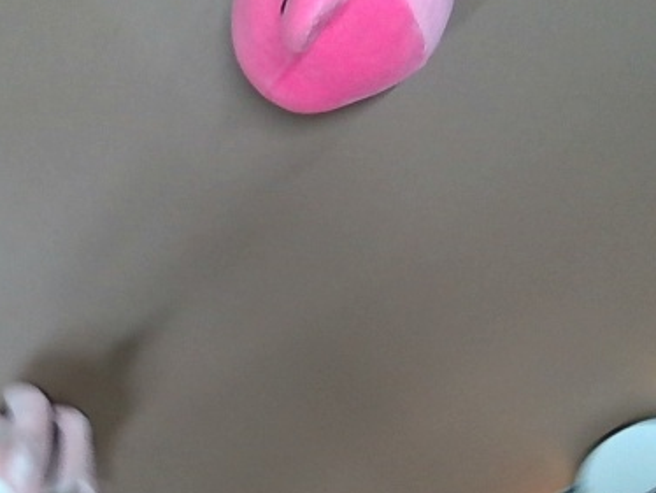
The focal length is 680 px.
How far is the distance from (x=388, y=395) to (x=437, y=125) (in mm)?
282

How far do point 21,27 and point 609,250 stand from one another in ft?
1.88

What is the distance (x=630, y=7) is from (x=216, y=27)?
0.35m

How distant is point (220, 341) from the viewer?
0.68 meters

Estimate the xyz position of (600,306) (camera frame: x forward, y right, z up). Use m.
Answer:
(0.701, 0.272, -0.061)

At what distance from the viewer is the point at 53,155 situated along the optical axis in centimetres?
60.9

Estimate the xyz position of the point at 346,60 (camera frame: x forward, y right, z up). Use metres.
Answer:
(0.485, 0.011, 0.127)

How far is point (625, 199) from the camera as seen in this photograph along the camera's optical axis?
66.6 cm

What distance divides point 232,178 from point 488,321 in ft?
0.97

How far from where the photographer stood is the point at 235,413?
711 mm

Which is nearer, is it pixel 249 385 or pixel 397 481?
pixel 249 385

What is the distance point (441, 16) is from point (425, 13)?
2.8 cm

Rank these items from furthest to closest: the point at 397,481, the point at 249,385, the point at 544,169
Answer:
the point at 397,481
the point at 249,385
the point at 544,169

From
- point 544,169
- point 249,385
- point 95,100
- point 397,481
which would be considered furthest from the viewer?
point 397,481

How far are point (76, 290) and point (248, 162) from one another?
0.21 metres

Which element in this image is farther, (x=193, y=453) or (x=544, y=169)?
(x=193, y=453)

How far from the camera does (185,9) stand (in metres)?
0.58

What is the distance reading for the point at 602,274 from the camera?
27.16 inches

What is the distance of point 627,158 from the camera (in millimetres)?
654

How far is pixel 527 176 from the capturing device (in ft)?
2.14

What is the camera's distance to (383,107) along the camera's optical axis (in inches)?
24.44

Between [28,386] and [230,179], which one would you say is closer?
[230,179]

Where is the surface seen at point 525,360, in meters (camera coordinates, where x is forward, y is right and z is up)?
(0.716, 0.204, -0.120)
